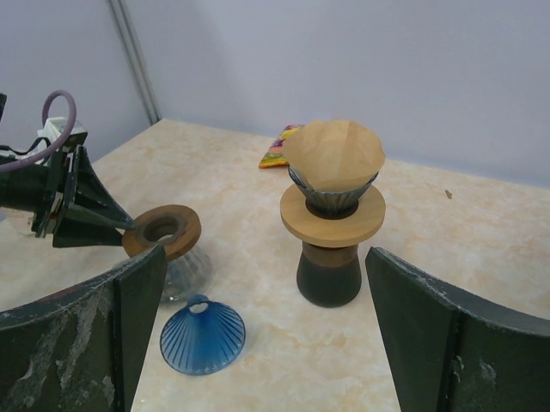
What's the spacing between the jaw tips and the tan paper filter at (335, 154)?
9.9 inches
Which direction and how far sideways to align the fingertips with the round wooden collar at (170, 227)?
5.3 inches to the left
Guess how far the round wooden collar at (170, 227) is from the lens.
17.7 inches
